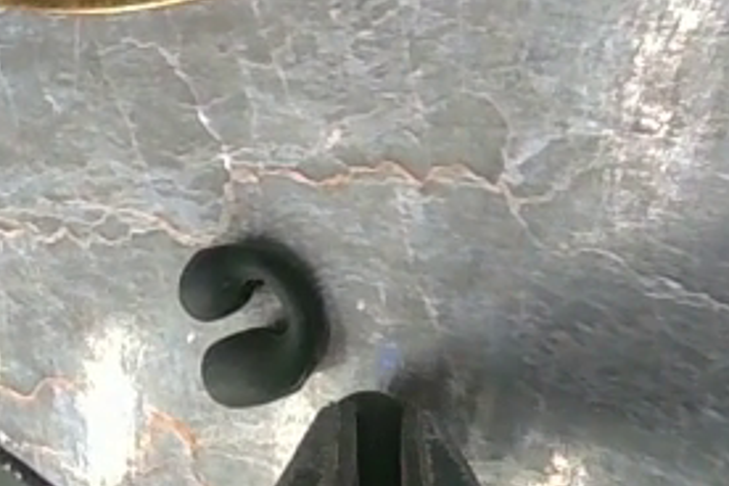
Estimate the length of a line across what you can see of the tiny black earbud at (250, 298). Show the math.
True size ≈ 2.6 cm
Opposite edges: (235, 243), (279, 398)
Size in pixels = √((279 - 235)² + (398 - 243)²) = 161 px
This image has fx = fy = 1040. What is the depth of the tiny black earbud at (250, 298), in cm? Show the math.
Depth = focal length × true size / size in pixels = 1040 × 2.6 / 161 = 16.8 cm
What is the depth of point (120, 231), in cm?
19.2
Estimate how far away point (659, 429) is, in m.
0.136
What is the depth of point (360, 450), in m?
0.147
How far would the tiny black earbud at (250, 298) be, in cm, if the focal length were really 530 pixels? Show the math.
Depth = focal length × true size / size in pixels = 530 × 2.6 / 161 = 8.6 cm
